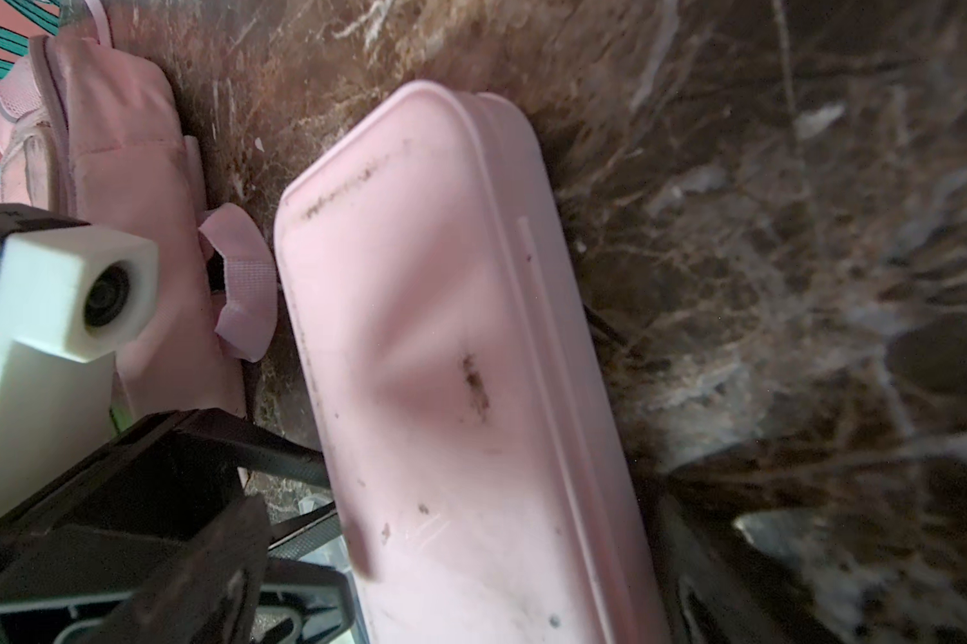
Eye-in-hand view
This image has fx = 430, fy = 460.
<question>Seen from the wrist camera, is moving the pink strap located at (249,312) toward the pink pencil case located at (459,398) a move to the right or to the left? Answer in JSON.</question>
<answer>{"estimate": "right"}</answer>
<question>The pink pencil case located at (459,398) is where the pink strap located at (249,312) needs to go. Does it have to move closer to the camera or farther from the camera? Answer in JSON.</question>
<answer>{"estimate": "closer"}</answer>
